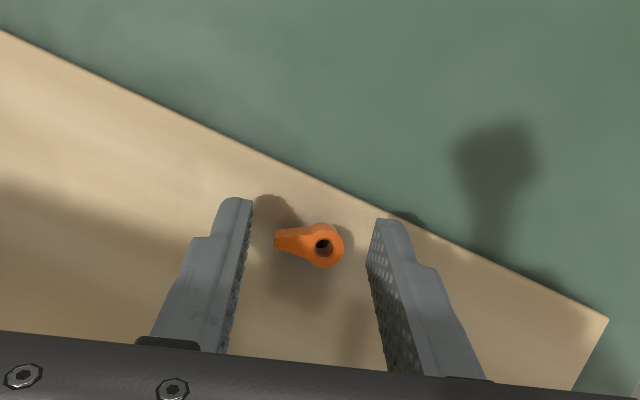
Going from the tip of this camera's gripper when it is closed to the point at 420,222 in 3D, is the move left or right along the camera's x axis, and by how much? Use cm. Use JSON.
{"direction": "right", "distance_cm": 4.7}

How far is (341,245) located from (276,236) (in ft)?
0.08

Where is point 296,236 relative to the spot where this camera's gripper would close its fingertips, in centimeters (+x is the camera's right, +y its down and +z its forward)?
(-0.6, 0.2, 0.5)

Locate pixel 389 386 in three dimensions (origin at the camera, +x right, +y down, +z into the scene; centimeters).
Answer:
(1.1, 3.0, 7.5)

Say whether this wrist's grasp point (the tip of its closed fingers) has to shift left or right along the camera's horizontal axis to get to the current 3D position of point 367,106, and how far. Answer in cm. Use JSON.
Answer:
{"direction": "right", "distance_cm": 2.3}

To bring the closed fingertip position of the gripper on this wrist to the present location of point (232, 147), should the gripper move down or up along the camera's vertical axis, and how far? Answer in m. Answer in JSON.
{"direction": "up", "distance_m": 0.032}

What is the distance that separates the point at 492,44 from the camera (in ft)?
0.63

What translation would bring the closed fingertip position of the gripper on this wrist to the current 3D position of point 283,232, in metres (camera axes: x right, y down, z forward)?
(-0.011, 0.001, 0.013)

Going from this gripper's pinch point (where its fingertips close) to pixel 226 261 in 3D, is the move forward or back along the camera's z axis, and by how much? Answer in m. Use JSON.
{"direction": "back", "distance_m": 0.043}

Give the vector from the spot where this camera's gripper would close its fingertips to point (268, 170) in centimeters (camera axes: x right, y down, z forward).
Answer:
(-1.7, -2.3, 1.7)

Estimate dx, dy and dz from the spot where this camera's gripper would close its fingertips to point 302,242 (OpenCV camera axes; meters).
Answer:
(-0.003, 0.004, 0.006)

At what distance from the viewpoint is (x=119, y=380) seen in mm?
67

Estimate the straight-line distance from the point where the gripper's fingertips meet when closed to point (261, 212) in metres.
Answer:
0.03

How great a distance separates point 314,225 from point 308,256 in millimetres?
16

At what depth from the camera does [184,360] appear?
2.85 inches

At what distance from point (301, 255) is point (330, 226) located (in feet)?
0.06

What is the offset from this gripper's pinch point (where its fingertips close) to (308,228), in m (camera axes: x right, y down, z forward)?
(-0.001, 0.000, 0.017)

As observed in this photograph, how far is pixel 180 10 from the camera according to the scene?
18.0cm

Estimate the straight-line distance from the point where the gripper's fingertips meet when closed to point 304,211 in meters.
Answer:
0.02

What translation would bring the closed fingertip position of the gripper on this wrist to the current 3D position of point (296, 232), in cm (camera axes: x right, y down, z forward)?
(-0.6, 0.1, 1.1)
